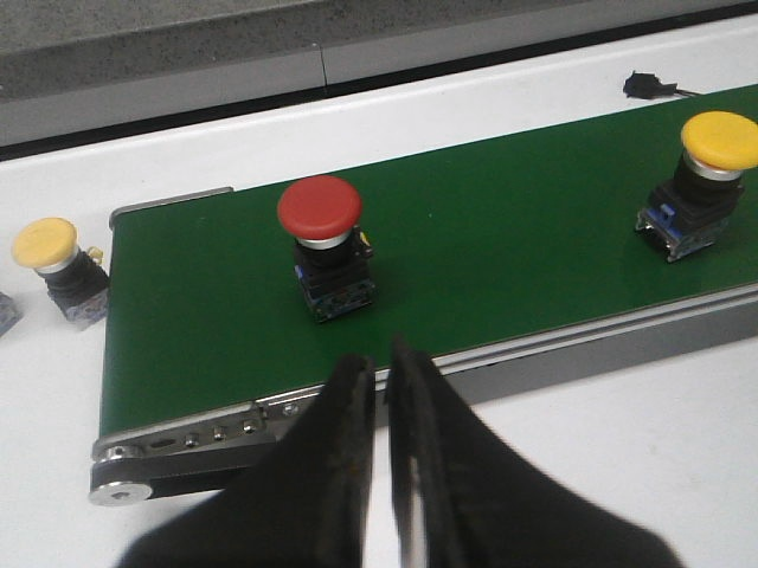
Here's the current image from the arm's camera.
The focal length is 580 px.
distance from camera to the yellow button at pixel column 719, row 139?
27.4 cm
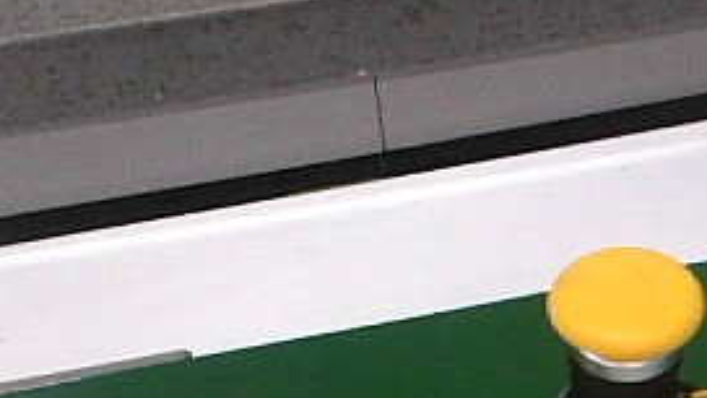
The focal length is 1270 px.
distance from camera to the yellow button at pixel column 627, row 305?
29.5 cm
